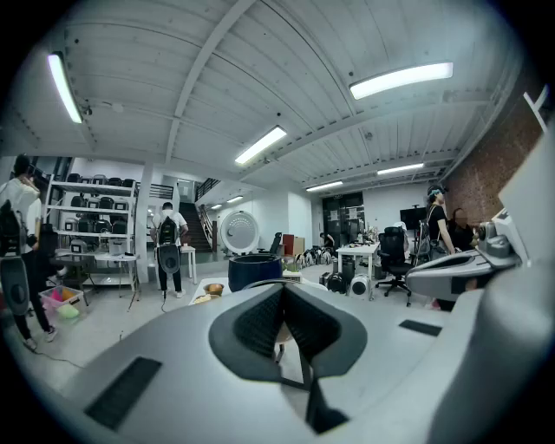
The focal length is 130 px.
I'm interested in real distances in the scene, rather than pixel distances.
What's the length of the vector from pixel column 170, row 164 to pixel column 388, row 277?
563.0 cm
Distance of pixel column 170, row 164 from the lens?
245.8 cm
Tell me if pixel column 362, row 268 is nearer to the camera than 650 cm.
yes
